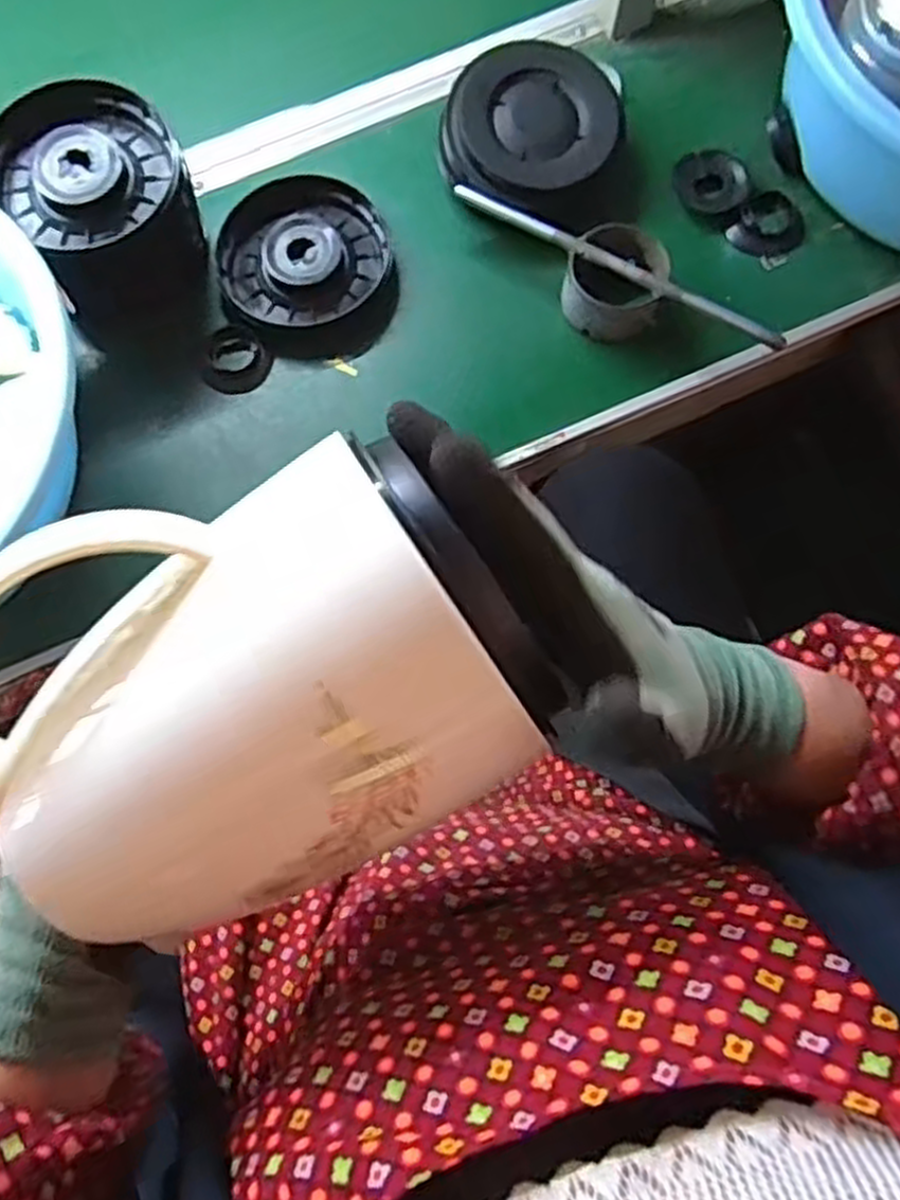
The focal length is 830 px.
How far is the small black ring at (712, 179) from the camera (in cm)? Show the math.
Edges: (672, 183), (751, 183)
Actual span ≈ 6.8 cm
Apparent span = 751 − 672 = 79 px
Depth = focal length × actual span ÷ apparent span = 830 × 6.8 ÷ 79 = 71.4 cm
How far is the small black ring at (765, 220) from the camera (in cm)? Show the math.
Edges: (724, 231), (806, 231)
Actual span ≈ 7.0 cm
Apparent span = 806 − 724 = 82 px
Depth = focal length × actual span ÷ apparent span = 830 × 7.0 ÷ 82 = 70.9 cm
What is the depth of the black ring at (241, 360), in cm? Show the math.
Edges: (202, 360), (274, 360)
Actual span ≈ 5.9 cm
Apparent span = 274 − 202 = 72 px
Depth = focal length × actual span ÷ apparent span = 830 × 5.9 ÷ 72 = 68.0 cm
